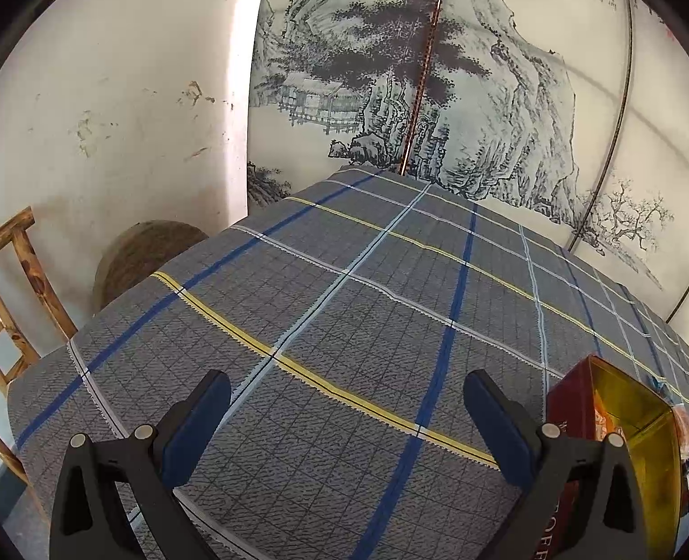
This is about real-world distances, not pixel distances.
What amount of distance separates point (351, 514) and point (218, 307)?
0.172 meters

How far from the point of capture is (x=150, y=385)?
0.447ft

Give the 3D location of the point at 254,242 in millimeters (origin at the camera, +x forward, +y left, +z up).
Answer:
(276, 94, 39)

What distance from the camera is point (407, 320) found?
220mm

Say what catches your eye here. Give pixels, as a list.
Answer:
- wooden chair [39,280]

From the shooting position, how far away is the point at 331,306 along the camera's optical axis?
0.220 metres

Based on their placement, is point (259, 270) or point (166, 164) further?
point (166, 164)

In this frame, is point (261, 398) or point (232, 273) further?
point (232, 273)

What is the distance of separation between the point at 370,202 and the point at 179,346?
33.0 cm

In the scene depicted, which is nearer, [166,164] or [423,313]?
[423,313]

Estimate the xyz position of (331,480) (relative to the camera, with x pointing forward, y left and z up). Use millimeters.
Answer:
(117, 7, -105)

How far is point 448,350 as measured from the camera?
20.0 centimetres

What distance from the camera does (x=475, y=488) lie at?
0.115 m

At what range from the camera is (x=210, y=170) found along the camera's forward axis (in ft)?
2.551

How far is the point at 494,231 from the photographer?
41.6 centimetres

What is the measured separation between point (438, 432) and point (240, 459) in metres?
0.118

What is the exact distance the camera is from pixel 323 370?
6.79 inches

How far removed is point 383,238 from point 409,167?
0.410m
